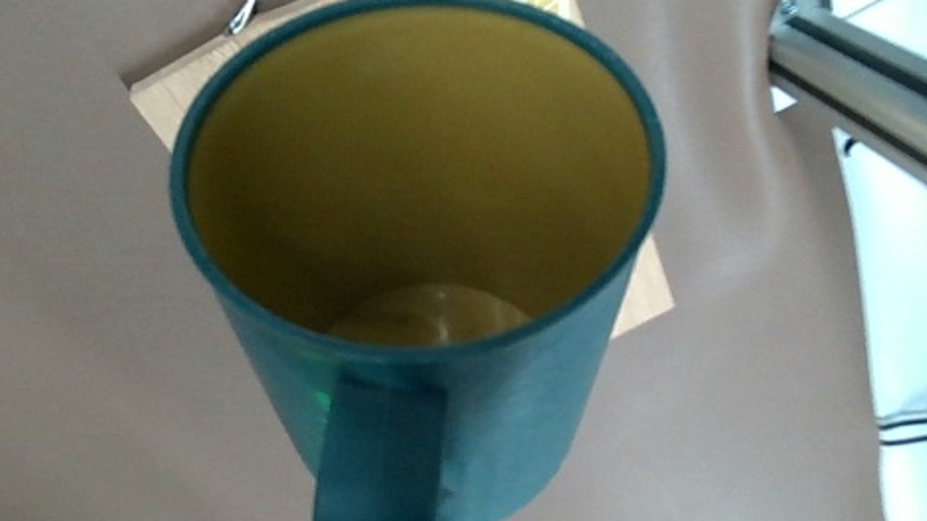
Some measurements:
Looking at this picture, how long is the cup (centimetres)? 11.0cm end to end.
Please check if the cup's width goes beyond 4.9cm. Yes
